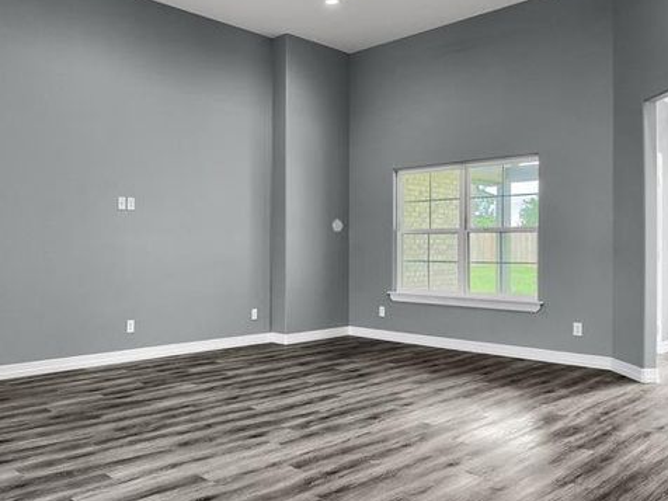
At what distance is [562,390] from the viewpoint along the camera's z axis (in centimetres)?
487

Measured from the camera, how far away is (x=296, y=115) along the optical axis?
22.9ft

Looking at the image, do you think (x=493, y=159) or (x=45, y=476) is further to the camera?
(x=493, y=159)

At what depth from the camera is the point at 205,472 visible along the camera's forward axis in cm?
289

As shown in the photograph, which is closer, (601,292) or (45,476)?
(45,476)

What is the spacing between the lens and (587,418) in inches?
162

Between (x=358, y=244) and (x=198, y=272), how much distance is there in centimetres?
232

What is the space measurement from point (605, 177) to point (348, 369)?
2983 mm

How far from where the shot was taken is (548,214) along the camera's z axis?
20.2 ft

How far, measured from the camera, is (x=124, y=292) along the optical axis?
5.50 m

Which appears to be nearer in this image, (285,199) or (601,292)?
(601,292)

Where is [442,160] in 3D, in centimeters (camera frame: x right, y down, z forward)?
(122, -103, 689)

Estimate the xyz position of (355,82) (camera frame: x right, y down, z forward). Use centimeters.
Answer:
(25, -218, 765)

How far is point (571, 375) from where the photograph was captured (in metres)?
5.47

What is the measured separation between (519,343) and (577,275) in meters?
0.90

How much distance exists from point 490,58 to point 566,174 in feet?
4.97

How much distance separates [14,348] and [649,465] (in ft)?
15.1

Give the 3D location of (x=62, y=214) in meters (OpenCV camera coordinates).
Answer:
(-2.45, -0.33, 5.04)

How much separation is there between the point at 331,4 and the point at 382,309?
141 inches

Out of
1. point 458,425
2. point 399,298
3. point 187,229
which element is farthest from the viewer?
point 399,298

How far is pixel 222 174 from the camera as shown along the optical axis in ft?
21.0

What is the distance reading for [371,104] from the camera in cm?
750

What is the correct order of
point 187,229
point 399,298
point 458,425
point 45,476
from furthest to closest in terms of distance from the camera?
point 399,298
point 187,229
point 458,425
point 45,476
